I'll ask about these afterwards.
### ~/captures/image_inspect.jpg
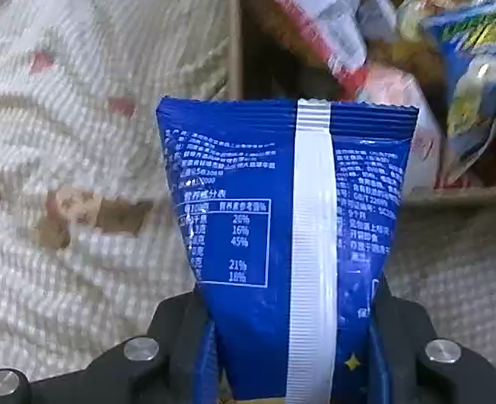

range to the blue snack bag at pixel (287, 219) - 10.0 cm
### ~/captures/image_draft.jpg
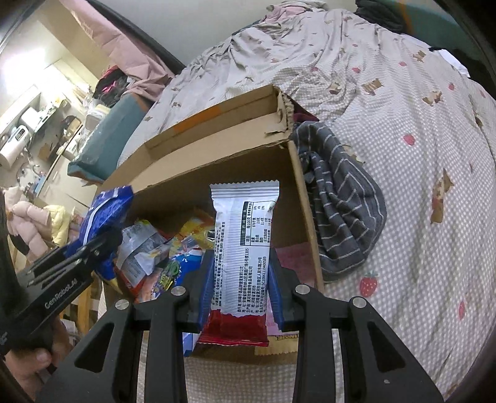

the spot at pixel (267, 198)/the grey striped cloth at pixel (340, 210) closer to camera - the spot at pixel (267, 198)
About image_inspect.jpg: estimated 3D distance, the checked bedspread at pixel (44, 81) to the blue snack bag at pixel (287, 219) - 29.1 cm
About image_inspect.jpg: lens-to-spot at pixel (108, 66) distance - 32.6 cm
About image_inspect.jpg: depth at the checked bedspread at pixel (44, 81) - 32.3 cm
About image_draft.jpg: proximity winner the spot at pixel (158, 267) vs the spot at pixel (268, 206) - the spot at pixel (268, 206)
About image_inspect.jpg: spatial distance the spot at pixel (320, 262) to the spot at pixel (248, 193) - 2.2 cm
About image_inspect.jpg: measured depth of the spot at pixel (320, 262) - 9.5 cm
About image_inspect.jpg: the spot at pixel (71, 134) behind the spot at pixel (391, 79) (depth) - 8.4 cm
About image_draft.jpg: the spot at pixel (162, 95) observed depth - 73.5 cm
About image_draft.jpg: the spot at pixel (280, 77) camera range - 39.3 cm
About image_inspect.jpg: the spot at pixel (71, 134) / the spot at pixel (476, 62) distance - 25.7 cm
